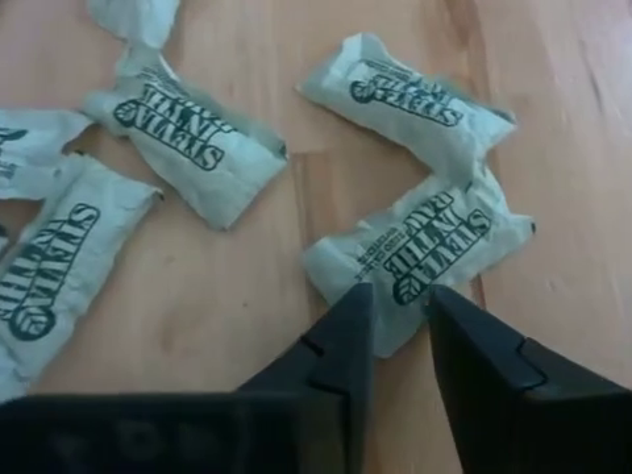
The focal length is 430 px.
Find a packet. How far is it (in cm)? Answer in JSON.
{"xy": [217, 156], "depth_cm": 10.7}
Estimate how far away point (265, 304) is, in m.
0.107
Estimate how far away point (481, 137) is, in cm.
11.8
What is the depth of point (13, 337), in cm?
9.0
